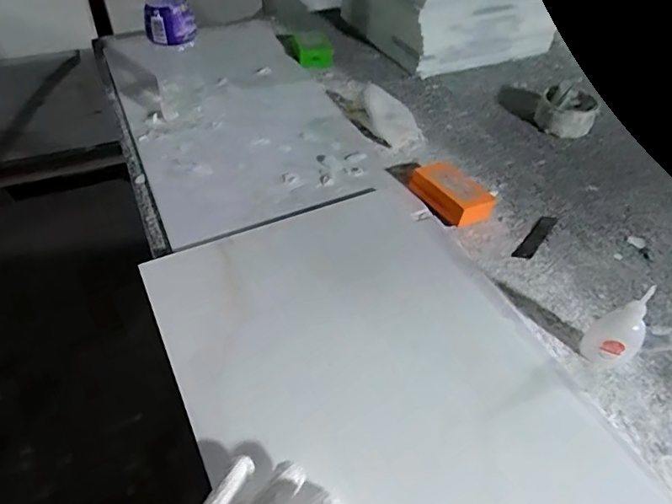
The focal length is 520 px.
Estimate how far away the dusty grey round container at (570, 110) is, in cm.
79.0
